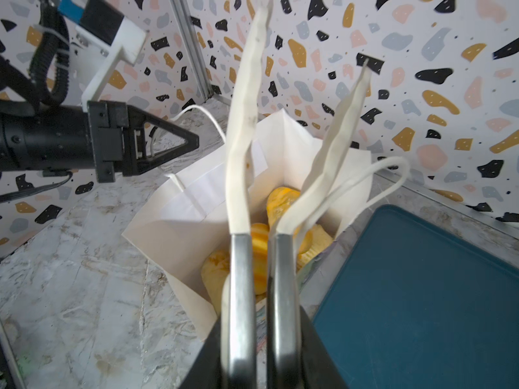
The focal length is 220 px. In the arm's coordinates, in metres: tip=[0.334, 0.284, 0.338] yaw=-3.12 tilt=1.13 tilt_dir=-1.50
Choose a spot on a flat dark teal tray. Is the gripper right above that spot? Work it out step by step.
Flat dark teal tray: pixel (428, 303)
Going straight down, the gripper lands at: (259, 317)
Gap right in the picture ≈ 0.245 m
Gap up in the picture ≈ 0.063 m
Picture right, in the arm's axes = (cos(yaw), sin(yaw)) = (cos(-3.12), sin(-3.12)) = (-1.000, -0.022)
Picture up, in the arm's axes = (-sin(yaw), cos(yaw)) = (0.022, -1.000)
Move = gap right × picture right + gap up × picture up = 0.245 × (-1.000, -0.022) + 0.063 × (0.022, -1.000) = (-0.244, -0.068) m
Target = tip + move = (0.334, 0.284) + (-0.244, -0.068) = (0.090, 0.216) m
Length of the move = √((-0.244)² + (-0.068)²) = 0.253 m
Lined up (within 0.02 m)? 0.253 ≥ 0.02, so no
